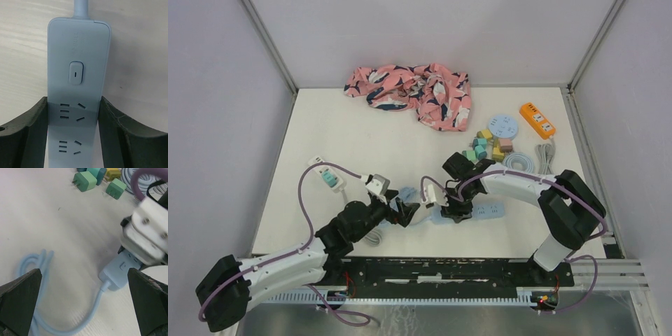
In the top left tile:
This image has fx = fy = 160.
depth of the light blue power strip @ 79,73:
5 inches.
